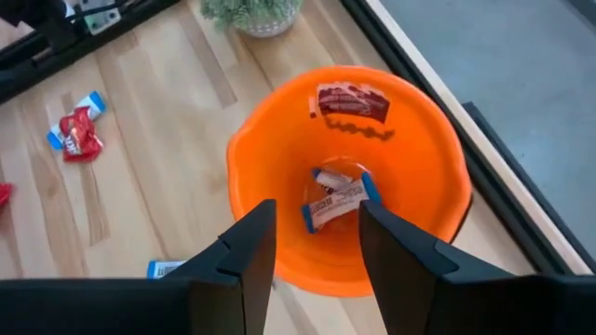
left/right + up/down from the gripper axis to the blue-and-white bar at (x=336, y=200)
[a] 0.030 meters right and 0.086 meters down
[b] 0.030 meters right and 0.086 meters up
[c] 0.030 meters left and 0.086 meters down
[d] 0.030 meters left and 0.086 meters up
[a] 0.030 meters right and 0.086 meters down
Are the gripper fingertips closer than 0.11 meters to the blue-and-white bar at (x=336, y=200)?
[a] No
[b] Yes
[a] No
